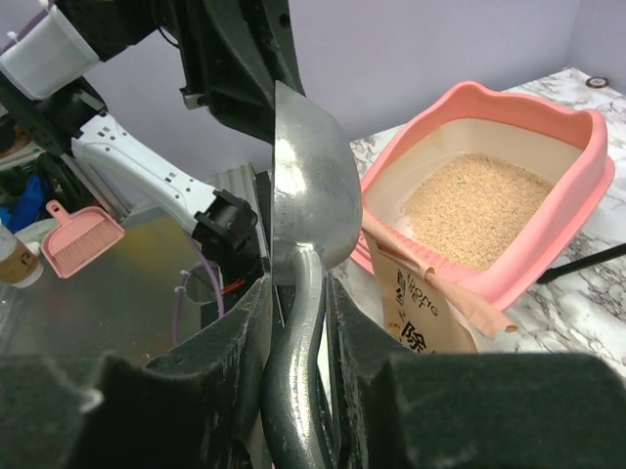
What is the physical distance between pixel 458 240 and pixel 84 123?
55.0 cm

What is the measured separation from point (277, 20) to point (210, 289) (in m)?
0.49

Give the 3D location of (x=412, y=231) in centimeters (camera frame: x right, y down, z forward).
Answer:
(15.7, -0.9, 62.4)

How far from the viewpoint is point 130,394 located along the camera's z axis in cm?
4.1

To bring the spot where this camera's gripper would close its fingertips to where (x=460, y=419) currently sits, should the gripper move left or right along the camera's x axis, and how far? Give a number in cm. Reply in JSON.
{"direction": "right", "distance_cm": 1.8}

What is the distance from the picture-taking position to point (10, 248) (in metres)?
0.70

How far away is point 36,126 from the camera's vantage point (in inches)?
18.87

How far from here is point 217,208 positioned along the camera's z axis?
0.54 meters

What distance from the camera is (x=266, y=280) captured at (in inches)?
5.71

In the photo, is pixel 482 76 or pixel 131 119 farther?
pixel 482 76

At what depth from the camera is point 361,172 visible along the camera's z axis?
75.6 centimetres

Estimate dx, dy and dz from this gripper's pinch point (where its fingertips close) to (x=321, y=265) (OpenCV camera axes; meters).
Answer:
(0.008, -0.008, 0.003)

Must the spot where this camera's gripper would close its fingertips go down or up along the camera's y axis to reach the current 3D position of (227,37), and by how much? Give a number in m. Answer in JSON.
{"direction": "up", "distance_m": 0.136}

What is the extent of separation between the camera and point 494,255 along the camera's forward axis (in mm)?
555

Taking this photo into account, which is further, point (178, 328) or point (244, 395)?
point (178, 328)

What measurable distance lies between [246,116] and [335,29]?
0.53m

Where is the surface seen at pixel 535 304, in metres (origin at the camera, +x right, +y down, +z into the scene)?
(0.290, 0.089, 0.501)

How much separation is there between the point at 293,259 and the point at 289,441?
72 mm

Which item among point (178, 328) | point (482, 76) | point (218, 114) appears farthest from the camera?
point (482, 76)

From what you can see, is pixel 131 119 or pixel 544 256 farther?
pixel 131 119

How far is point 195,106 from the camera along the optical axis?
27.4 cm

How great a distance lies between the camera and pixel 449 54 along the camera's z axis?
78.0 cm

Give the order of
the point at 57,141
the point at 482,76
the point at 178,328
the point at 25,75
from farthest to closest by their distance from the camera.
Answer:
the point at 482,76
the point at 178,328
the point at 57,141
the point at 25,75

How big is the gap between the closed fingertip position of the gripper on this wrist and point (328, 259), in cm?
2.0

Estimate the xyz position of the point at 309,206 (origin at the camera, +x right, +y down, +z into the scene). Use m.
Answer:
(-0.002, -0.012, 0.155)

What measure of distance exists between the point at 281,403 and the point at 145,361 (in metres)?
0.55

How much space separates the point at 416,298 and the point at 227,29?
0.22 m
